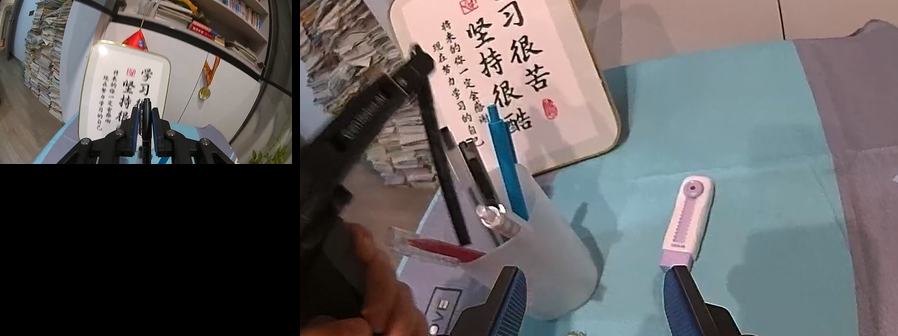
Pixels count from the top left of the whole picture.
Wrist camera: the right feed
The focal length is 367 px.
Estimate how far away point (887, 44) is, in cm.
29.0
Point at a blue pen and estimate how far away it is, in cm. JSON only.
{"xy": [507, 167], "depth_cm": 22.5}
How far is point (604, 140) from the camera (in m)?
0.341
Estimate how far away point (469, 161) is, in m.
0.221
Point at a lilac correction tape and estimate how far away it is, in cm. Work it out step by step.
Location: (689, 223)
Edge pixels: (670, 218), (706, 227)
Size in pixels = √((706 - 670)² + (227 - 218)²) = 37 px
Actual size ≈ 2.6 cm
Distance = focal length · actual size / size in pixels = 367 · 2.6 / 37 = 25.8 cm
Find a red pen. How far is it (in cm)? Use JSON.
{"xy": [439, 249], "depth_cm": 18.8}
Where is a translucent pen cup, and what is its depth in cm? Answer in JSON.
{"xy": [550, 249], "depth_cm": 21.4}
